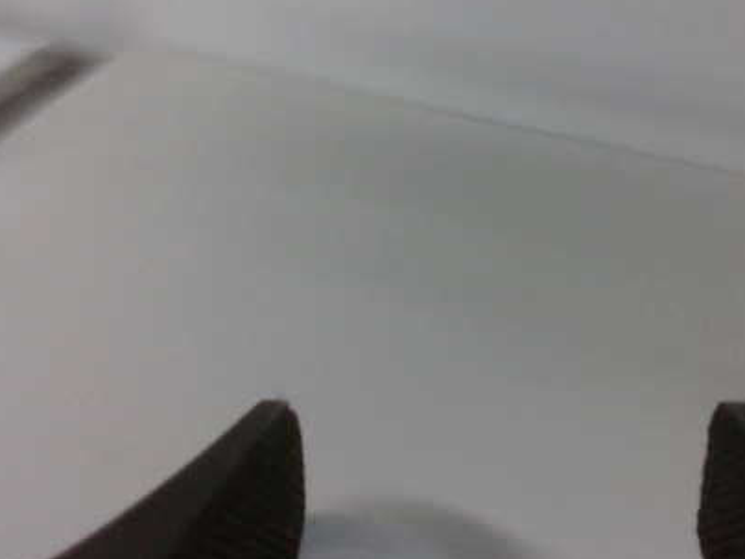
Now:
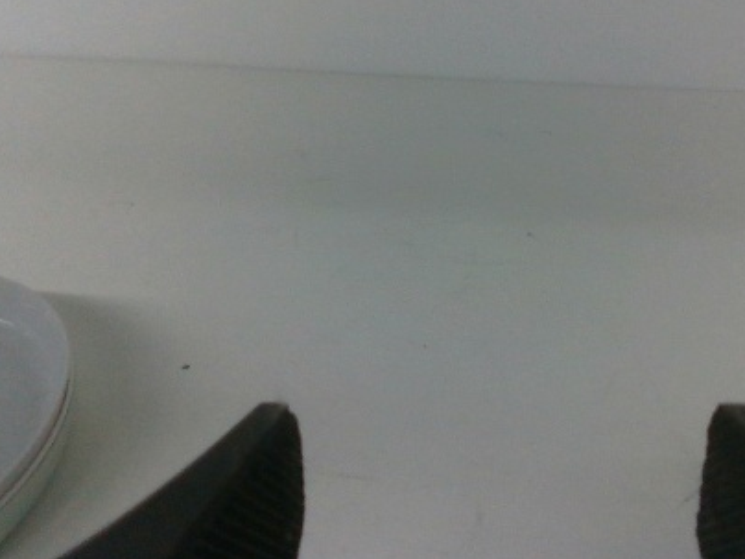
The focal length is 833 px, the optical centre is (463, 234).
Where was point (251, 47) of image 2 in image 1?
[624, 151]
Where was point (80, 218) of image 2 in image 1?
[473, 425]
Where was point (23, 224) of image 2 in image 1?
[422, 426]
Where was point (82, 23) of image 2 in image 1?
[451, 108]
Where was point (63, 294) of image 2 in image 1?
[468, 545]
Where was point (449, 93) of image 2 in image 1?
out of view
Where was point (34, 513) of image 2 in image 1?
out of view
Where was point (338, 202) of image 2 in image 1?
hidden
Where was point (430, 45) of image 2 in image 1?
out of view
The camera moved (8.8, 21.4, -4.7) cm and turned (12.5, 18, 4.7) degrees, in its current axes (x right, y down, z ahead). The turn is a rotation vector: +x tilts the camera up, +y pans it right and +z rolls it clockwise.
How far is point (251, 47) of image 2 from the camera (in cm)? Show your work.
Same point in image 1: (624, 151)
Lens distortion: small
Corrected for the turn = (624, 151) rotated by (-12.5, -18, -4.7) degrees = (359, 333)
Disparity in y = 333 − 47 = 286 px
Pixels from centre = 333 − 234 = 99 px
Depth = (focal length × move down − pixels from centre × move ahead) ÷ disparity = (833 × 21.4 − 99 × (-4.7)) ÷ 286 = (17826.2 − (-465.3)) ÷ 286 = 18291.5 ÷ 286 = 64.0 cm
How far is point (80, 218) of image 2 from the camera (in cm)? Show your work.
Same point in image 1: (473, 425)
Lens distortion: small
Corrected for the turn = (473, 425) rotated by (-12.5, -18, -4.7) degrees = (219, 655)
Disparity in y = 655 − 218 = 437 px
Pixels from centre = 655 − 234 = 421 px
Depth = (focal length × move down − pixels from centre × move ahead) ÷ disparity = (833 × 21.4 − 421 × (-4.7)) ÷ 437 = (17826.2 − (-1978.7)) ÷ 437 = 19804.9 ÷ 437 = 45.3 cm
